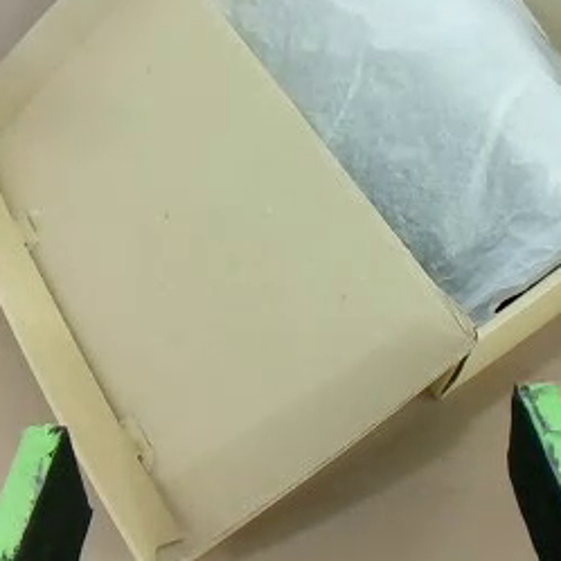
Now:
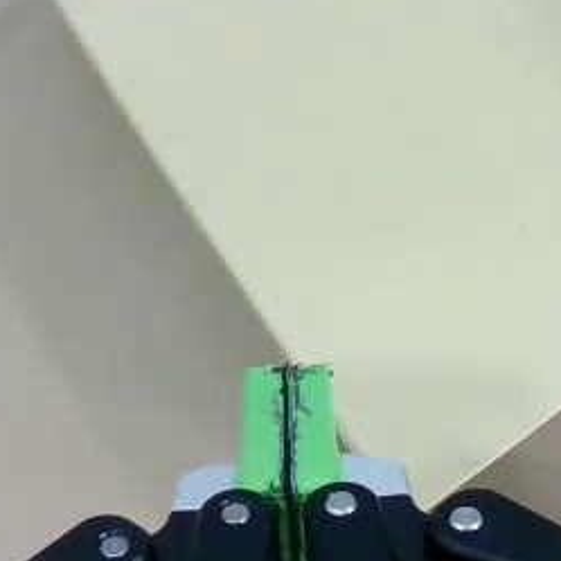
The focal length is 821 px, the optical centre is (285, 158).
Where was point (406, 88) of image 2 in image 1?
[509, 50]
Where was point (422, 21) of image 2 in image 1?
[516, 12]
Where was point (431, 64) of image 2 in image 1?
[525, 36]
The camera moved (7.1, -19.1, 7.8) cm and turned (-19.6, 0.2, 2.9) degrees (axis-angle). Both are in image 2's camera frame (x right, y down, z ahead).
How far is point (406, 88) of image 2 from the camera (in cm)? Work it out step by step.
Same point in image 1: (509, 50)
Lens distortion: too large to triangulate
Depth ≈ 33.3 cm
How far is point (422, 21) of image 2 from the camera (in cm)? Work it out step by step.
Same point in image 1: (516, 12)
Lens distortion: too large to triangulate
Depth ≈ 33.8 cm
